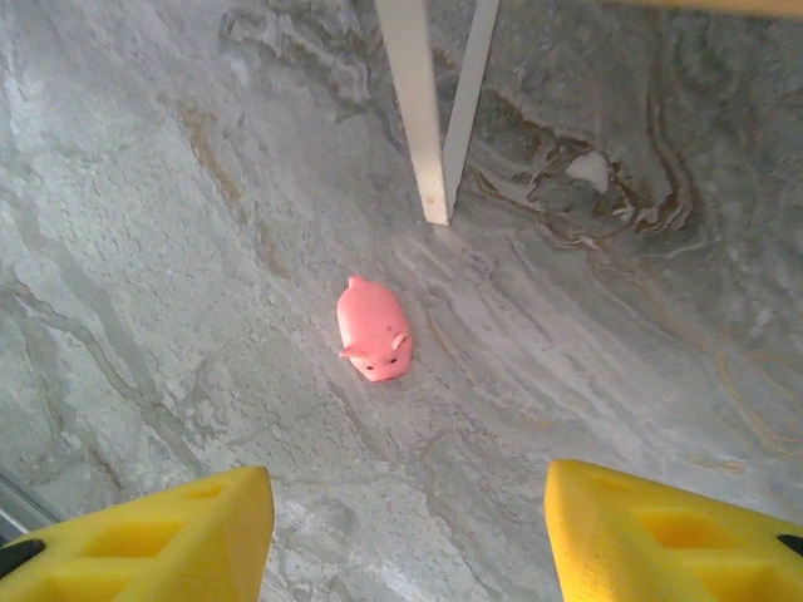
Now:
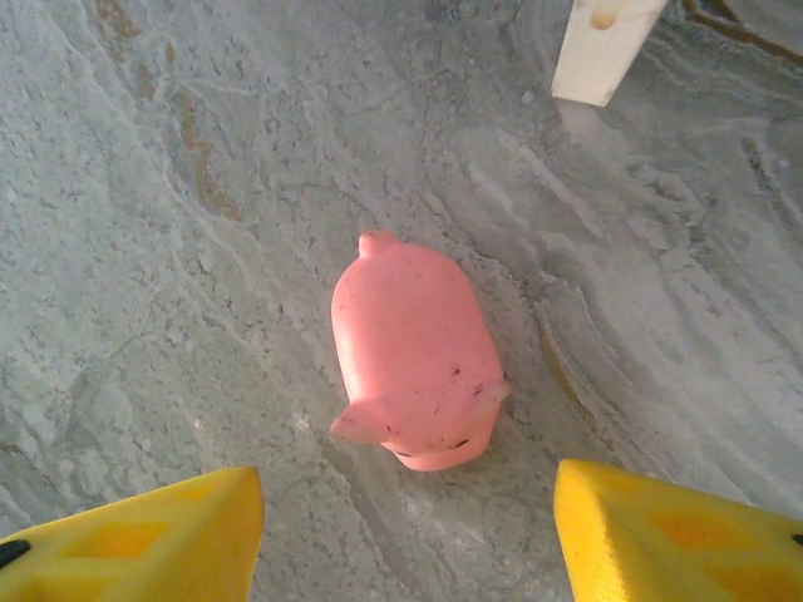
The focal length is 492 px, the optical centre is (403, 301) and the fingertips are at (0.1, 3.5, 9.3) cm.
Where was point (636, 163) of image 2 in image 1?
[465, 248]
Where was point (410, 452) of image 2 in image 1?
[372, 365]
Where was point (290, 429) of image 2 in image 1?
[314, 378]
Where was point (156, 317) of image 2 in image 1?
[245, 328]
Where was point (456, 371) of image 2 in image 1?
[389, 329]
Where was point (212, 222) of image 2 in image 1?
[275, 280]
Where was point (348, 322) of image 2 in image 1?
[344, 314]
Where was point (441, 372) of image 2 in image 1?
[383, 329]
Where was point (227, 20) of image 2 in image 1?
[284, 191]
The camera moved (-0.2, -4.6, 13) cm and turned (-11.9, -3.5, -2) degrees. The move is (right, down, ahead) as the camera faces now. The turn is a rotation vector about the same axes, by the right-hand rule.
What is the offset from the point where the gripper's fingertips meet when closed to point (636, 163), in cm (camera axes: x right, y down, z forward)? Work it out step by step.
Same point in image 1: (465, 248)
Lens distortion: small
Corrected for the turn = (465, 248) rotated by (11.9, 3.5, 2) degrees = (503, 142)
Parallax in x = 503 - 636 = -133 px
Pixels from centre = 503 - 403 = 100 px
Depth = (focal length × move right - pixels from centre × move ahead) / parallax = (492 × (-0.2) - 100 × 13) / (-133) = (-98.4 - 1300) / (-133) = -1398.4 / (-133) = 10.5 cm
Right of the camera = (x - centre x) × depth / focal length = (636 - 403) × 10.5 / 492 = 5.0 cm
Down from the camera = (y - centre y) × depth / focal length = (163 - 301) × 10.5 / 492 = -2.9 cm
From the fingertips = (right, down, depth) - fingertips = (5.0, -2.9, 10.5) - (0.1, 3.5, 9.3) = (4.9, -6.4, 1.2) cm
Between the fingers? no
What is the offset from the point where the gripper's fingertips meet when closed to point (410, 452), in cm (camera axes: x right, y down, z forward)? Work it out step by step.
Same point in image 1: (372, 365)
Lens distortion: small
Corrected for the turn = (372, 365) rotated by (11.9, 3.5, 2) degrees = (402, 262)
Parallax in y = 262 - 452 = -190 px
Pixels from centre = 262 - 301 = -39 px
Depth = (focal length × move down - pixels from centre × move ahead) / parallax = (492 × (-4.6) - (-39) × 13) / (-190) = (-2263.2 - (-507)) / (-190) = -1756.2 / (-190) = 9.2 cm
Right of the camera = (x - centre x) × depth / focal length = (410 - 403) × 9.2 / 492 = 0.1 cm
Down from the camera = (y - centre y) × depth / focal length = (452 - 301) × 9.2 / 492 = 2.8 cm
From the fingertips = (right, down, depth) - fingertips = (0.1, 2.8, 9.2) - (0.1, 3.5, 9.3) = (0.0, -0.7, -0.1) cm
Between the fingers? yes
